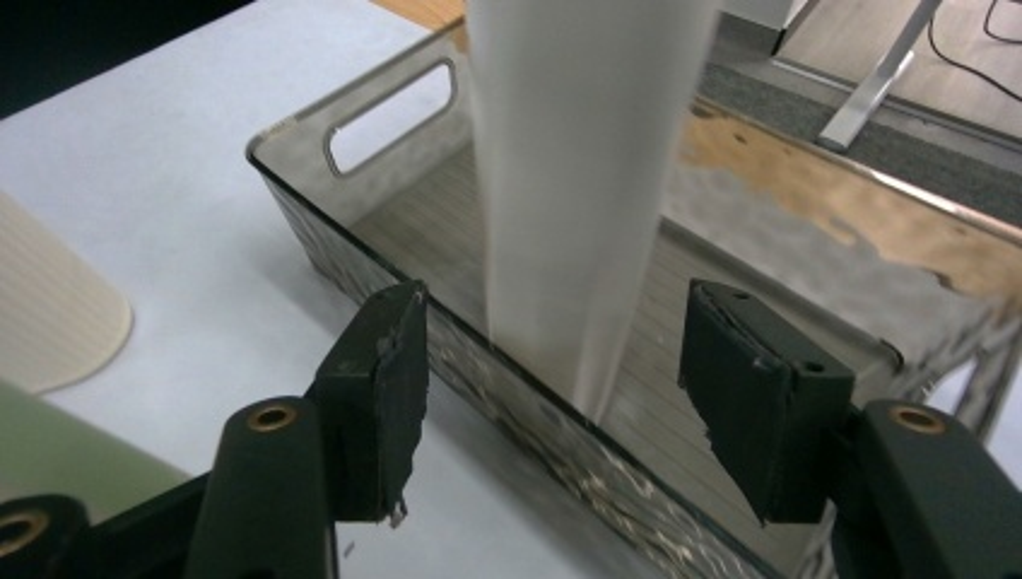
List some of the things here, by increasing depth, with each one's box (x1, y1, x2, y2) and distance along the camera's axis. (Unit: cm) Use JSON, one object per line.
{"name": "beige ribbed cup", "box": [0, 191, 133, 393], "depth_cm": 22.9}
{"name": "gray plastic basket", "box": [248, 22, 1017, 577], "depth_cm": 29.7}

